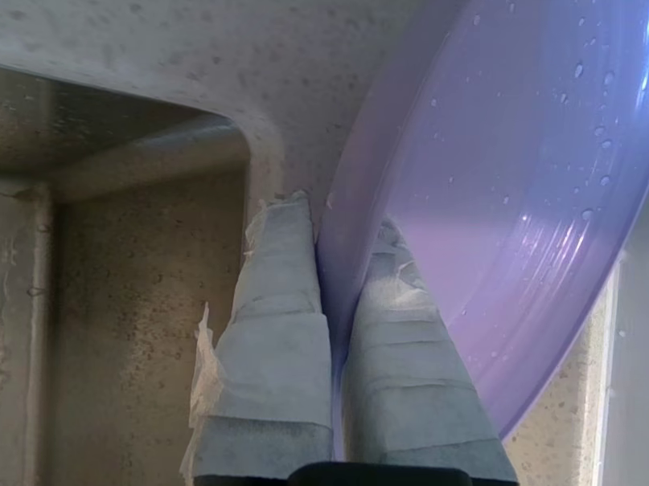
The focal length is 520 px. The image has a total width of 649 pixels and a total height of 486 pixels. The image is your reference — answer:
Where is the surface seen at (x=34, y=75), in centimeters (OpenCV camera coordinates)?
(-7.9, -4.6, 13.3)

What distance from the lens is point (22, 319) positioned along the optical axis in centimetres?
32.8

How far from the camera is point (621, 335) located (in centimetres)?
27.6

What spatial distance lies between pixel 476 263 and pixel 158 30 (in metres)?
0.146

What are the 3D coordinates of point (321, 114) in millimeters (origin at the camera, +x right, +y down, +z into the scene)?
(-2, -45, 182)

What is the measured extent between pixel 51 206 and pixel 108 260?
0.102 m

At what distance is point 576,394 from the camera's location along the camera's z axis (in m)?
0.280

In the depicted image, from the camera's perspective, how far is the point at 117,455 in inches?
9.84

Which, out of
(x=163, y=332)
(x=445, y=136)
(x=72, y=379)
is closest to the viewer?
(x=445, y=136)

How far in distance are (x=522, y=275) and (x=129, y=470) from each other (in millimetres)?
204

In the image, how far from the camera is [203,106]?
0.163 m

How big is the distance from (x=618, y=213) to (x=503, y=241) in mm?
65

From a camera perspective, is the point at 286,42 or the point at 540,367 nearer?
the point at 286,42

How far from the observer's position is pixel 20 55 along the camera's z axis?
0.127 m

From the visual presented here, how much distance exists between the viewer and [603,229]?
243mm

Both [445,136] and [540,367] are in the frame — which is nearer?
[445,136]

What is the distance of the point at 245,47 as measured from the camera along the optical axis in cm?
16.6

